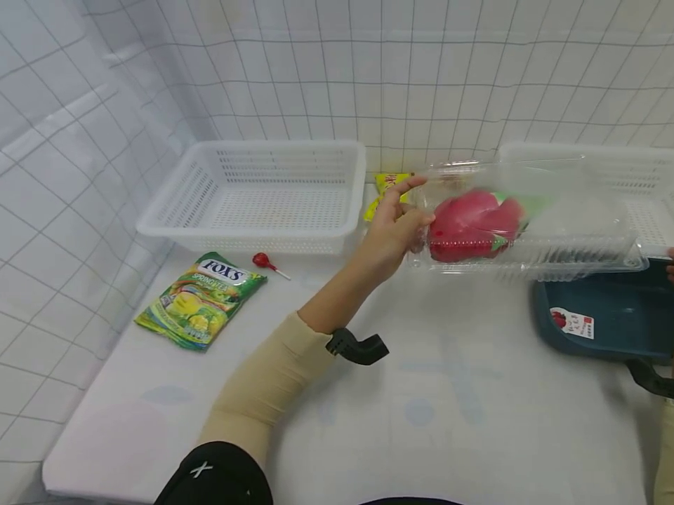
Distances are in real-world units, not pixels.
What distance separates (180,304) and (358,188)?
13.35 inches

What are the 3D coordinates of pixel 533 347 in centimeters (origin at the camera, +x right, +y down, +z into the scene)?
(27.3, 14.7, 44.1)

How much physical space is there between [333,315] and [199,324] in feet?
0.816

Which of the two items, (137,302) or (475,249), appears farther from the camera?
(137,302)

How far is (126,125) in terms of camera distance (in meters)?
0.480

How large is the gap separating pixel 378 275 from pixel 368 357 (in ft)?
0.319

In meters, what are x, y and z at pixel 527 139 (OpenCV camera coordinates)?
(0.346, -0.228, 0.577)

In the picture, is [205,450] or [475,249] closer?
[205,450]

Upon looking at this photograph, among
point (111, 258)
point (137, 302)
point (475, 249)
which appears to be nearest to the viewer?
point (475, 249)

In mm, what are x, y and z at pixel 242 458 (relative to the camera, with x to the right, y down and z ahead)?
(-78, 192, 291)

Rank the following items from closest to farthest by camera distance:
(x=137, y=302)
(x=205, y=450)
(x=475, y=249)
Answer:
(x=205, y=450) < (x=475, y=249) < (x=137, y=302)

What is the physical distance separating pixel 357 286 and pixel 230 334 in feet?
0.853

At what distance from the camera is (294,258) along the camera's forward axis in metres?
0.603

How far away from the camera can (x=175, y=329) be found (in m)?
0.516

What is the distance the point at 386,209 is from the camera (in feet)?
1.228

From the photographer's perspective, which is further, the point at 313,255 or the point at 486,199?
the point at 313,255

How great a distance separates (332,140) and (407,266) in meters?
0.303

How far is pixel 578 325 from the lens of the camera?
0.456 m

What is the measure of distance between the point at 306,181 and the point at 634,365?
2.057 feet

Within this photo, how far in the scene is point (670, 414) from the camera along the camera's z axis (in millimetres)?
319

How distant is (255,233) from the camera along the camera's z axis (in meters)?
0.640

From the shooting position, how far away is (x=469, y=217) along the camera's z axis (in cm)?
34.9

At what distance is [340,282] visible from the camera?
1.164ft
